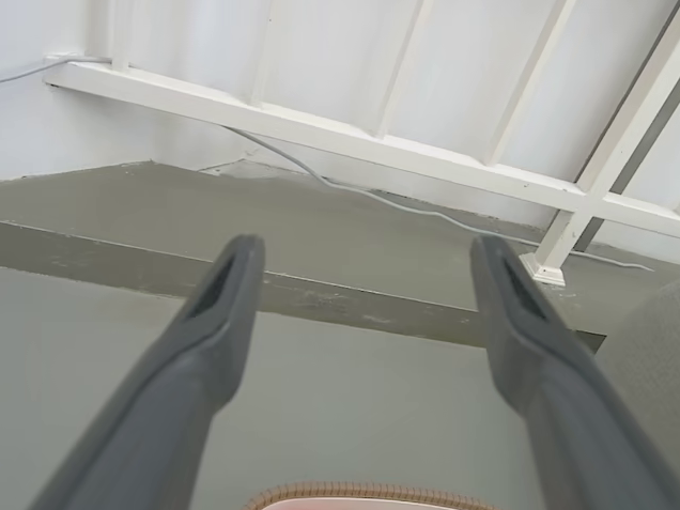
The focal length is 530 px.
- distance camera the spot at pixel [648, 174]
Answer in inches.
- 40.7 inches.
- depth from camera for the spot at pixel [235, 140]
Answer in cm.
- 97.6 centimetres.
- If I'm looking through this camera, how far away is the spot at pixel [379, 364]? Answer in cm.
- 75.5 centimetres.
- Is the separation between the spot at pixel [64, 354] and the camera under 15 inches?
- No.
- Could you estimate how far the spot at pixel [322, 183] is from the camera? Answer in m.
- 0.986 metres.
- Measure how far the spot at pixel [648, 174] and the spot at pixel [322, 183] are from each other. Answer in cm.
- 66.3 centimetres.
